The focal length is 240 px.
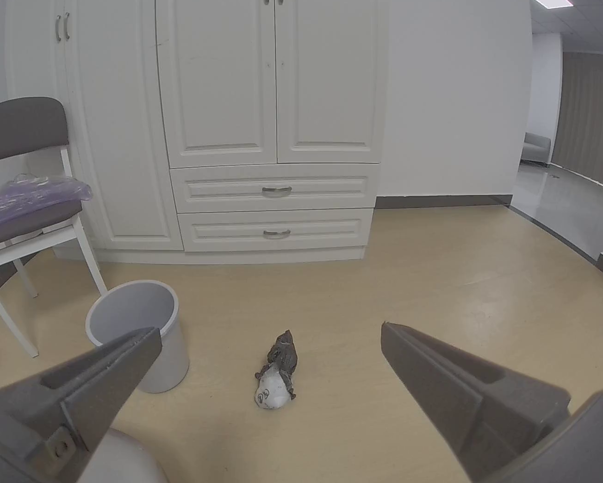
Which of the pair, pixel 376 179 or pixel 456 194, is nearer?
pixel 376 179

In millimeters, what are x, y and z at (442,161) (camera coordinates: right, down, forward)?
(996, -525, 1517)

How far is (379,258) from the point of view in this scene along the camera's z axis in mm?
1133

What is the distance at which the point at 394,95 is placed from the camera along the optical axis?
4.105 feet

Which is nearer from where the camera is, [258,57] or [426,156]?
[258,57]

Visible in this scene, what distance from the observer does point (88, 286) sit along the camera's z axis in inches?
30.91

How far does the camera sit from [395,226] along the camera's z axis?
142.9 centimetres

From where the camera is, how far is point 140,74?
569 mm

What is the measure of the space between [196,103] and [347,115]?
0.523 meters

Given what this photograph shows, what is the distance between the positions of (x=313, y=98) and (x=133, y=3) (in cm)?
71.7

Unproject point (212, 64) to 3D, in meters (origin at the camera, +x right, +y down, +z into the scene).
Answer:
(-0.273, -0.562, 0.605)

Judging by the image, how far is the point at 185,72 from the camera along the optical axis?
600 millimetres

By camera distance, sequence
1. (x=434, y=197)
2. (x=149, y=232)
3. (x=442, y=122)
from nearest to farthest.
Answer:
(x=149, y=232), (x=442, y=122), (x=434, y=197)

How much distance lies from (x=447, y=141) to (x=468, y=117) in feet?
0.779

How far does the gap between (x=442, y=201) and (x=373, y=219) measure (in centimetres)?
66.0

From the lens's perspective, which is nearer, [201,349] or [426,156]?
[201,349]

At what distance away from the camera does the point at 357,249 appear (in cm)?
108.3

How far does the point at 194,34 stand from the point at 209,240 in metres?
0.770

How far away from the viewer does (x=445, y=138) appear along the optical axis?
1.431 metres

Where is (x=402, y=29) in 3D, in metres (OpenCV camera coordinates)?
(0.647, -1.195, 1.047)

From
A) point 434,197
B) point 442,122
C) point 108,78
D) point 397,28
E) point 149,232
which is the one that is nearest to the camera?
point 108,78

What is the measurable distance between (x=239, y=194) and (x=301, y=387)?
66.2 cm

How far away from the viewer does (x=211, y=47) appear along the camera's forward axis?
1.885 feet
